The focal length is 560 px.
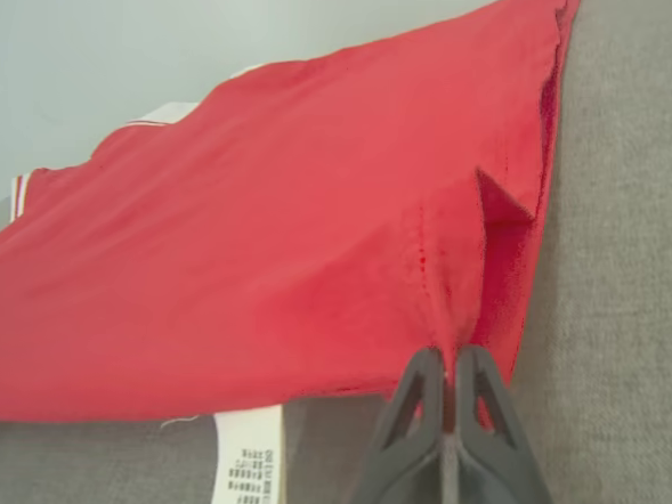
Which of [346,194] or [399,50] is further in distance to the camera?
[399,50]

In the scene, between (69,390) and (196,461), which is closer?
(196,461)

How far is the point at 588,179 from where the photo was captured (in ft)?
0.581

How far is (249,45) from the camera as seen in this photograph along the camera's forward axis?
2.048 feet

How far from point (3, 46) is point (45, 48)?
5.5 centimetres

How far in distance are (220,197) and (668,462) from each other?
9.23 inches

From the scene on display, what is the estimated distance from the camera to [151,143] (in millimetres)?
390

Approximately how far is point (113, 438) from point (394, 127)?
6.73 inches

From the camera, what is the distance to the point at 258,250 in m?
0.238

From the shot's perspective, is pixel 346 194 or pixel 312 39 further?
pixel 312 39

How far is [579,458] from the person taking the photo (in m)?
0.113

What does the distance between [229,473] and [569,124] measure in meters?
0.166

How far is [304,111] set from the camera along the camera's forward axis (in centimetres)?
32.8

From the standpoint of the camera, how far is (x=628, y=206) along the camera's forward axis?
0.519 feet

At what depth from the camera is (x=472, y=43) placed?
295 millimetres

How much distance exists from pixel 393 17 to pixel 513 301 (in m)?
0.456

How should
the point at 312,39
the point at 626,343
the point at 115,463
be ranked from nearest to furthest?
1. the point at 626,343
2. the point at 115,463
3. the point at 312,39

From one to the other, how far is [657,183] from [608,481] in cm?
9.7

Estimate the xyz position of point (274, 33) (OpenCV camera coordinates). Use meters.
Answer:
(-0.053, -0.206, 0.604)

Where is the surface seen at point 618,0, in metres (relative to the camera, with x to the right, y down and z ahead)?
(0.136, -0.123, 0.269)

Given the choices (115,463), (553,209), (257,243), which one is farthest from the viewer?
(257,243)

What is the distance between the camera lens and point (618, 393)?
0.388ft

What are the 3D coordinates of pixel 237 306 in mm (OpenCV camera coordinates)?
(-34, 20, 211)
